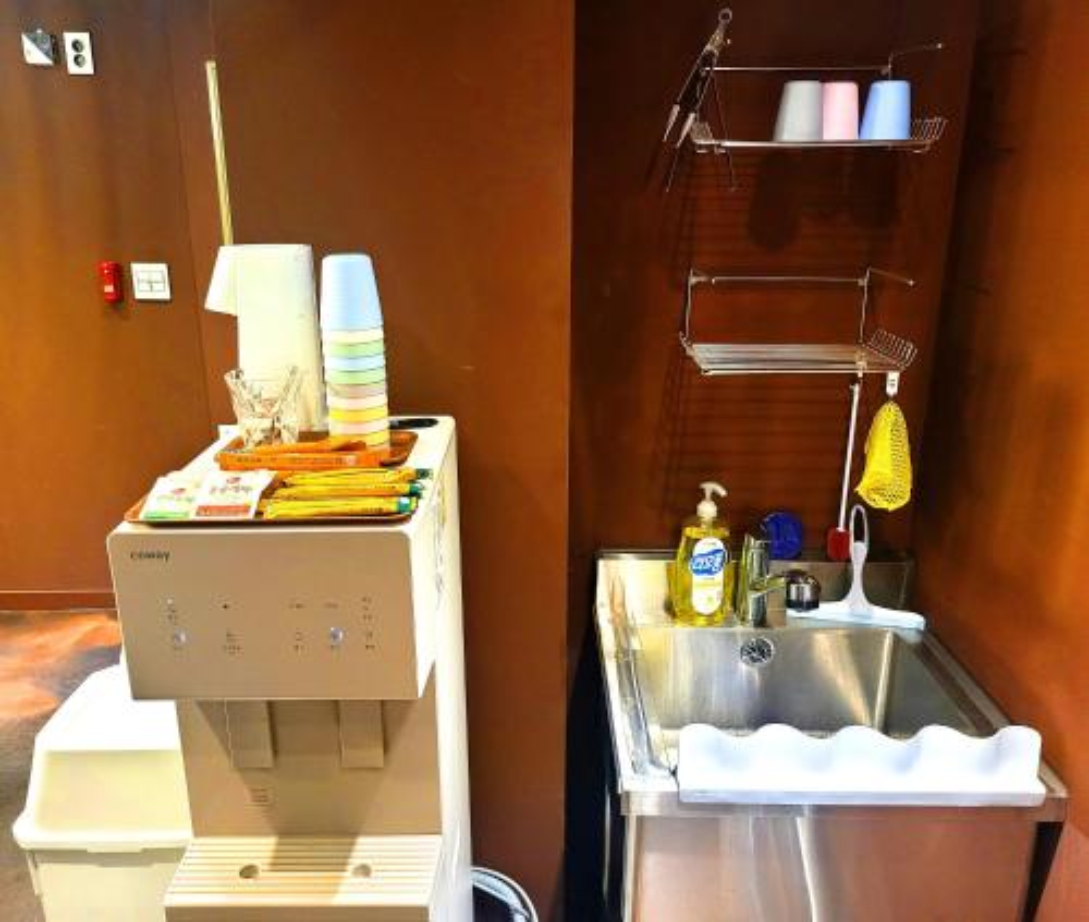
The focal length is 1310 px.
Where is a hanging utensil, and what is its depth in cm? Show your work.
Location: (841, 524)
Edge pixels: (837, 559), (859, 380)
Apparent size = √((859 - 837)² + (559 - 380)²) = 180 px
Physical size ≈ 28.6 cm
Depth = focal length × physical size / apparent size = 1310 × 28.6 / 180 = 208.1 cm
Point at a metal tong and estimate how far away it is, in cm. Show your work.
Location: (698, 81)
Edge pixels: (667, 142), (728, 7)
Apparent size = √((728 - 667)² + (142 - 7)²) = 148 px
Physical size ≈ 22.0 cm
Depth = focal length × physical size / apparent size = 1310 × 22.0 / 148 = 194.7 cm
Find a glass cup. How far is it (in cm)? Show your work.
Location: (266, 406)
Edge pixels: (240, 369), (282, 441)
Apparent size = √((282 - 240)² + (441 - 369)²) = 83 px
Physical size ≈ 10.1 cm
Depth = focal length × physical size / apparent size = 1310 × 10.1 / 83 = 159.4 cm
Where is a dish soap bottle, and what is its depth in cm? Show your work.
Location: (704, 565)
Edge pixels: (700, 626), (708, 482)
Apparent size = √((708 - 700)² + (626 - 482)²) = 144 px
Physical size ≈ 22.4 cm
Depth = focal length × physical size / apparent size = 1310 × 22.4 / 144 = 203.8 cm
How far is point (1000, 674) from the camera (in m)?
1.831
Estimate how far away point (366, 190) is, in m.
1.753
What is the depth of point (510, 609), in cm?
192.1
